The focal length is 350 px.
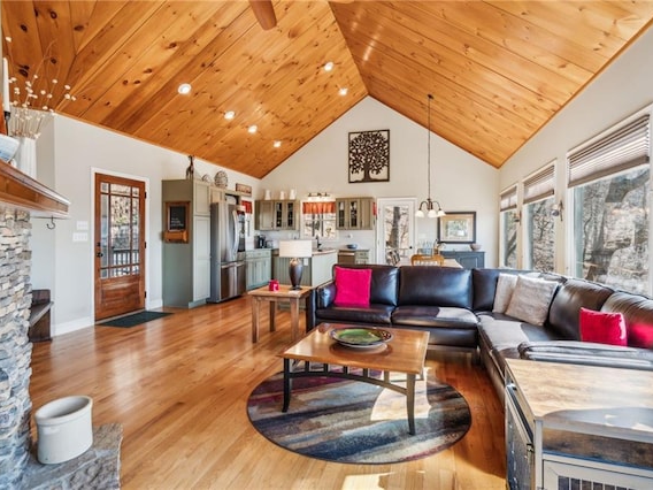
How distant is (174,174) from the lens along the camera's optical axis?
6215mm

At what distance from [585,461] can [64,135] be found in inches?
221

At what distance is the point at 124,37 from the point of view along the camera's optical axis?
12.1ft

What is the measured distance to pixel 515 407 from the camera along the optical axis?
4.78 ft

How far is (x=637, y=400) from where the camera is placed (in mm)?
1194

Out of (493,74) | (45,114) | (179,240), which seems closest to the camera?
(45,114)

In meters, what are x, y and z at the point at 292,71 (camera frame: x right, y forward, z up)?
(-0.56, 5.81, 2.83)

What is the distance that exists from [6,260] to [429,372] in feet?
10.1

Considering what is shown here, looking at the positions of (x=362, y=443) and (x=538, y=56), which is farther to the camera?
(x=538, y=56)

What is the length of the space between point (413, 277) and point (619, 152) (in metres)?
2.19

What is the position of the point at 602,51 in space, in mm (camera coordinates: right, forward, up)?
(2292, 2943, 1606)

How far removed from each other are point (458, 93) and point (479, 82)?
77 cm

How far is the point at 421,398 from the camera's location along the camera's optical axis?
8.80 ft

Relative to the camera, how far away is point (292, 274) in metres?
4.21

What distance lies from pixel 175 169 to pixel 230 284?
2.31 metres

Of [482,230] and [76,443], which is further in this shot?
[482,230]

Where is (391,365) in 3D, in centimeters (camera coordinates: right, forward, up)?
(39, 214, -72)

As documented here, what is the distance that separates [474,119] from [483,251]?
301 centimetres

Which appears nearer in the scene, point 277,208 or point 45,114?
point 45,114

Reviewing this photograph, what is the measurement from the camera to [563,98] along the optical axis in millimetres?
3860

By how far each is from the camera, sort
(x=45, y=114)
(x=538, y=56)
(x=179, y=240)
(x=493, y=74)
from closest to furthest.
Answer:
1. (x=45, y=114)
2. (x=538, y=56)
3. (x=493, y=74)
4. (x=179, y=240)

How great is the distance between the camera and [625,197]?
303 cm

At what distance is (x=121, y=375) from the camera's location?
10.2ft
